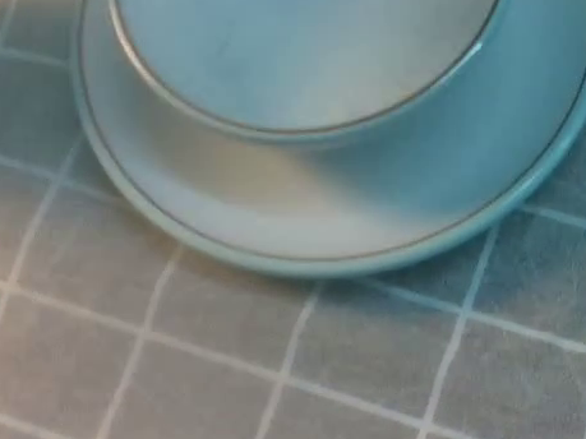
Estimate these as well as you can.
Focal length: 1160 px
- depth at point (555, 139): 35.2 centimetres
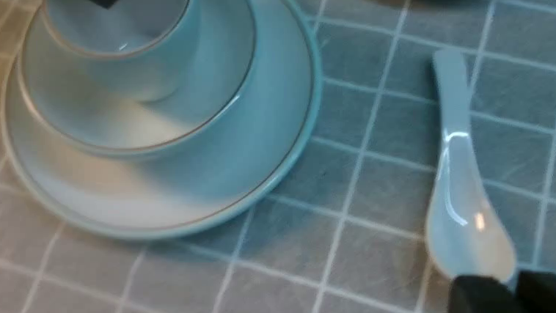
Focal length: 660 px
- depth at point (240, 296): 34.0 centimetres
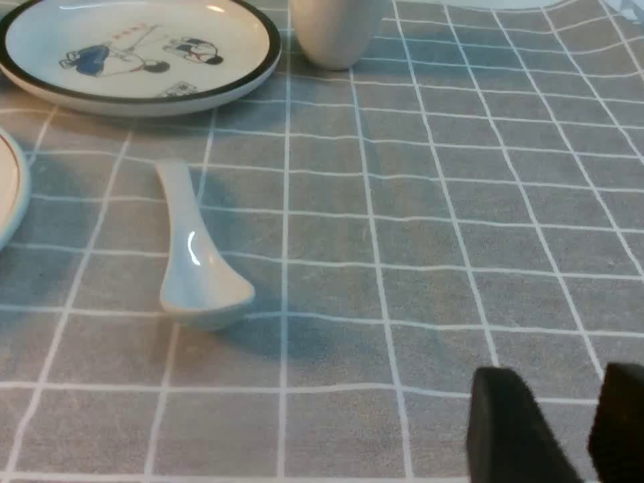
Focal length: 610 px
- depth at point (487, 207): 35.5 centimetres
